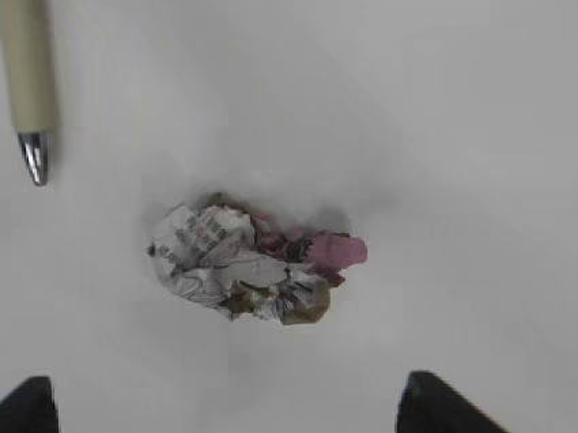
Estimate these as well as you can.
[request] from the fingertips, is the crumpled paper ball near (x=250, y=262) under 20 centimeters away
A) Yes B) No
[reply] A
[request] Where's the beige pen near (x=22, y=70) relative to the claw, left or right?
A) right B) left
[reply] B
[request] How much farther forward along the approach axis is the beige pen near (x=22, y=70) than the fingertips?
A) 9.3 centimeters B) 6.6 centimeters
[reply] A
